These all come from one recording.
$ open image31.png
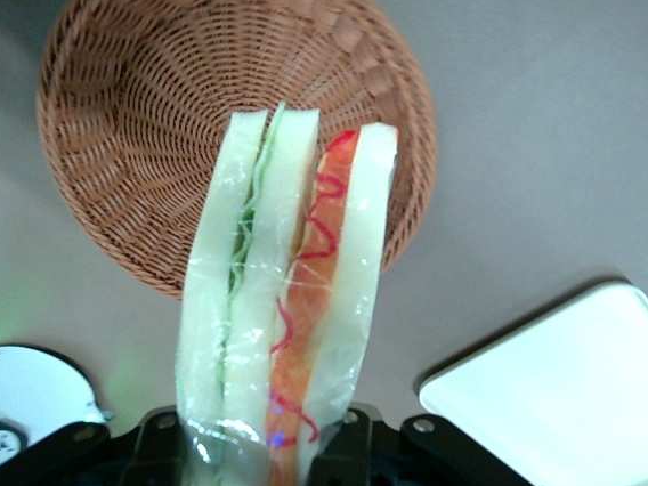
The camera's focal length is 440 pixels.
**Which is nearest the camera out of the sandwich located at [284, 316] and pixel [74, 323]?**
The nearer one is the sandwich located at [284, 316].

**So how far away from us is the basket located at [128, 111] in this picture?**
353 mm.

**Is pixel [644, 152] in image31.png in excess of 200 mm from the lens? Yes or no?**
yes

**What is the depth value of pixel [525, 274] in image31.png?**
436 mm.

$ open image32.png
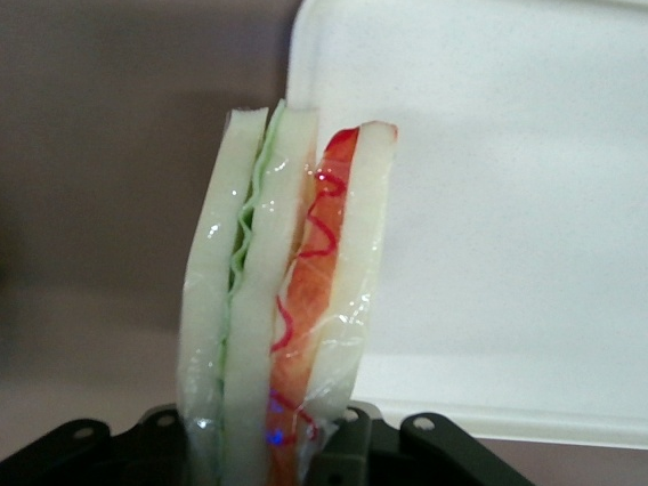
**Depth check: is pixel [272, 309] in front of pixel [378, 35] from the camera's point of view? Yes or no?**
yes

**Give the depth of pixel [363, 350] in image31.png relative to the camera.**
About 113 mm.

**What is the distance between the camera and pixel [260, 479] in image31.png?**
Around 105 mm.

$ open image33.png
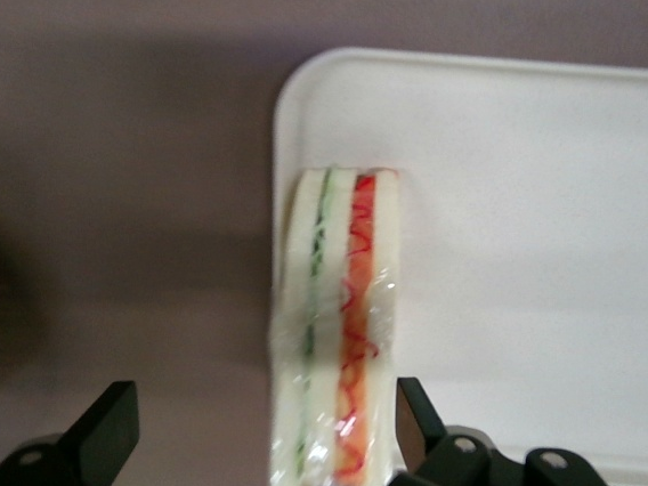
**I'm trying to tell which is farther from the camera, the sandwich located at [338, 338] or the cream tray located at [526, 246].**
Probably the cream tray.

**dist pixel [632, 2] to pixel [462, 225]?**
About 115 mm, straight-line.

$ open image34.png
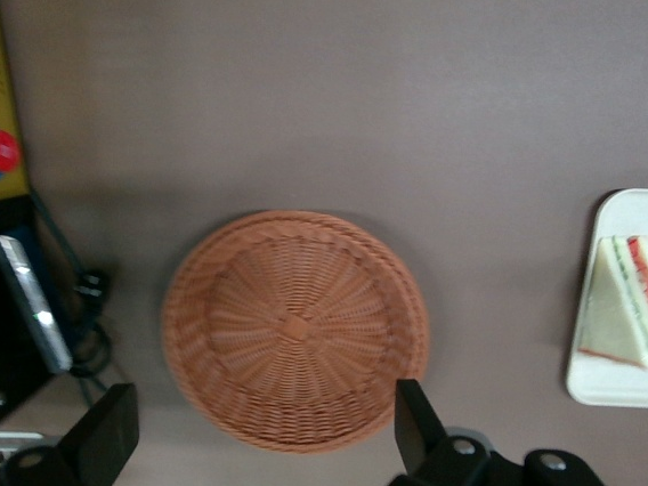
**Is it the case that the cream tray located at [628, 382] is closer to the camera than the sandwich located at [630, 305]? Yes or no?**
no

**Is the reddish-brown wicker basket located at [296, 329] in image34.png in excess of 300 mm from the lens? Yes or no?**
yes

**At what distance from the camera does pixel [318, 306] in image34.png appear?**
That's 514 mm.

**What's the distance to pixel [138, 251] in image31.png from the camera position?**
390 mm, roughly.

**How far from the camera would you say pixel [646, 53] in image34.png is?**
Around 447 mm.

